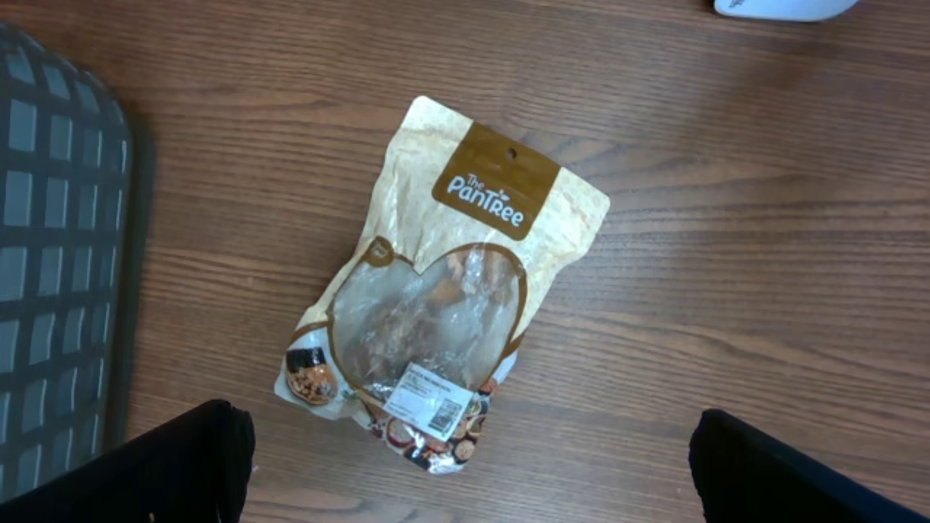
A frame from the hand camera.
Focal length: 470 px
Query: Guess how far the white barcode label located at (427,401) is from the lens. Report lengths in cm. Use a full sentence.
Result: In this image, the depth of the white barcode label located at (427,401) is roughly 30.8 cm.
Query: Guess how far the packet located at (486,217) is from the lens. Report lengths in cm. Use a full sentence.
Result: In this image, the depth of the packet located at (486,217) is roughly 30.7 cm.
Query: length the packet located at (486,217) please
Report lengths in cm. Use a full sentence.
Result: In real life, the packet located at (486,217) is about 21.9 cm long.
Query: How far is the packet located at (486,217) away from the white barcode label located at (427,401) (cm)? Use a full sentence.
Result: As the crow flies, the packet located at (486,217) to the white barcode label located at (427,401) is 12.6 cm.
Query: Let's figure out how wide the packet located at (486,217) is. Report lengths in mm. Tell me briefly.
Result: Width-wise, the packet located at (486,217) comes in at 130 mm.
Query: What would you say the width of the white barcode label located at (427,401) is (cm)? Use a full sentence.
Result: The white barcode label located at (427,401) has a width of 4.8 cm.
